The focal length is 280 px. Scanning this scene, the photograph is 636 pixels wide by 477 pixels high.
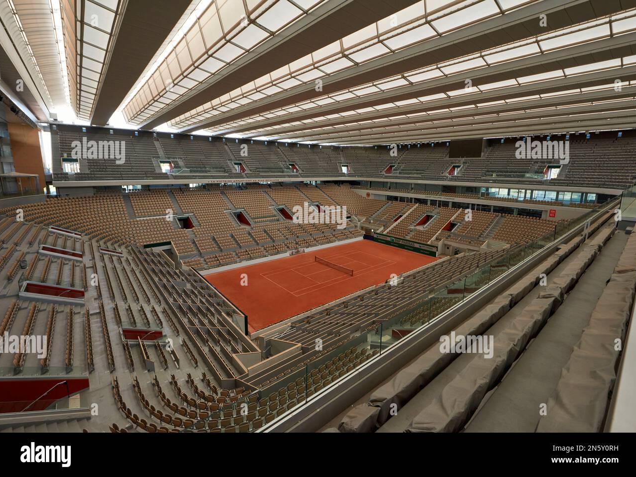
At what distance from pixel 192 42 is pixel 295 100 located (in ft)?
17.8

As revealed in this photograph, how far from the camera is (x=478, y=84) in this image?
10.4 metres

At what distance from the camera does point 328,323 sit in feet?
33.0

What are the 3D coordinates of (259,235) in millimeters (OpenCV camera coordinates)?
(-5305, -318, 25513)

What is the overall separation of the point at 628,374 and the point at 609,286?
11.0ft

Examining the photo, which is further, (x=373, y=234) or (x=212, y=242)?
(x=373, y=234)

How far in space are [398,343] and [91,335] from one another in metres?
9.74

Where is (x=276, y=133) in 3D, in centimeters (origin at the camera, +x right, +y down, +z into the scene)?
(-401, -1014, 2713)

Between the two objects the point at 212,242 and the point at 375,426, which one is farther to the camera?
the point at 212,242

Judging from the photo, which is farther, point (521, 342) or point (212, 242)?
point (212, 242)

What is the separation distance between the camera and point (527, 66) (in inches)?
343

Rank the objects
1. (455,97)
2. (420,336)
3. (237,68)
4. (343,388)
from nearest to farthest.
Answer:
(343,388) → (420,336) → (237,68) → (455,97)

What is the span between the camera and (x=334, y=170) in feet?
131

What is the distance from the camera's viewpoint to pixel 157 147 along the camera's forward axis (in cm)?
2862

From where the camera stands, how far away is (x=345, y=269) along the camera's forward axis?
814 inches

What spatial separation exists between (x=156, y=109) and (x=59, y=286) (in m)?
11.7

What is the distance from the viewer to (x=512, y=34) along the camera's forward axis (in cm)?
693

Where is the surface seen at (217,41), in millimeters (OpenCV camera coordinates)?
(-2763, -5391, 7714)

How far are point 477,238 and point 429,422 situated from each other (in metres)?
25.1

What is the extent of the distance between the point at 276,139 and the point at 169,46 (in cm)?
2564

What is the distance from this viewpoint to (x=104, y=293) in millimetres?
11712

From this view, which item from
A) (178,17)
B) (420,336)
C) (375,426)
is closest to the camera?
(375,426)

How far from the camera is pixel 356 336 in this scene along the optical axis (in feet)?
19.2
